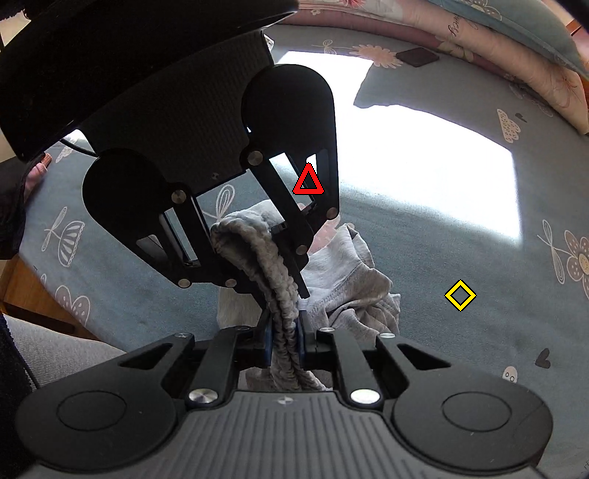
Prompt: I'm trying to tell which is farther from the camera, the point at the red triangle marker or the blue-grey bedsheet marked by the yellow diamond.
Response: blue-grey bedsheet marked by the yellow diamond

